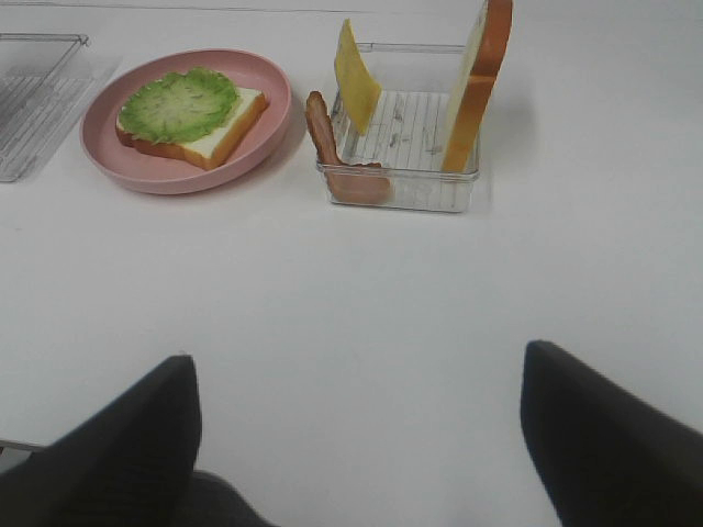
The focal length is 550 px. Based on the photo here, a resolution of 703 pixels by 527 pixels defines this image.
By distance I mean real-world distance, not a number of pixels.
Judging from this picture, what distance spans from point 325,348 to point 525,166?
25.2 centimetres

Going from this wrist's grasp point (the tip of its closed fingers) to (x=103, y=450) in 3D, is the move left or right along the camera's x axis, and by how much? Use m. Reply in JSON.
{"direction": "left", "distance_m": 0.036}

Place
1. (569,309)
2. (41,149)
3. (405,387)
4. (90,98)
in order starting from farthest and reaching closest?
1. (90,98)
2. (41,149)
3. (569,309)
4. (405,387)

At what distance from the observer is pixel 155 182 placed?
0.477 m

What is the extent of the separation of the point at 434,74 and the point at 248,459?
410 millimetres

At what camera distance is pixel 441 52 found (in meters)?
0.552

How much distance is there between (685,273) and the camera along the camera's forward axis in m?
0.412

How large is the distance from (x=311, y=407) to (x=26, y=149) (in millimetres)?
412

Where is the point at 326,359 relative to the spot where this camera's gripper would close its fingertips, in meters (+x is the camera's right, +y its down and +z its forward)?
(-0.018, 0.050, 0.266)

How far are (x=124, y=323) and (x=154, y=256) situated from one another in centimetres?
6.4

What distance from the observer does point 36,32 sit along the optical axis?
713 mm

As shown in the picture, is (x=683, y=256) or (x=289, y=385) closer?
(x=289, y=385)

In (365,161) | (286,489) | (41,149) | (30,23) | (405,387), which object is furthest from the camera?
(30,23)

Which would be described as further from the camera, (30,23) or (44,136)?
(30,23)

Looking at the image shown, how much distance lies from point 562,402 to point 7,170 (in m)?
0.586

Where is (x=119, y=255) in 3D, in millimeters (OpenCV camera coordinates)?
(-195, 10, 462)

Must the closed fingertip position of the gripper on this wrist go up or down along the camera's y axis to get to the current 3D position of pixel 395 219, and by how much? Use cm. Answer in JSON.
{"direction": "up", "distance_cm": 5.2}

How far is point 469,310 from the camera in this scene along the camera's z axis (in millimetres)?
405

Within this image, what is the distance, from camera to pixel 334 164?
450 millimetres

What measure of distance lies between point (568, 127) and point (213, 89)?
0.350 meters

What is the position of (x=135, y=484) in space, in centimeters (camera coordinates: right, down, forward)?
(-3.4, 3.8, 8.8)

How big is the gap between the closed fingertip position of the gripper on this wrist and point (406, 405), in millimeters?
254

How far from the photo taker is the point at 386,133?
54.2 centimetres

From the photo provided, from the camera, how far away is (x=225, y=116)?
53.1 cm

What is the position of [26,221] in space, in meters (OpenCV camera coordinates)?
(-0.290, -0.020, 0.495)

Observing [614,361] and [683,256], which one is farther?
[683,256]

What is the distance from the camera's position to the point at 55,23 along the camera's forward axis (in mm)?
725
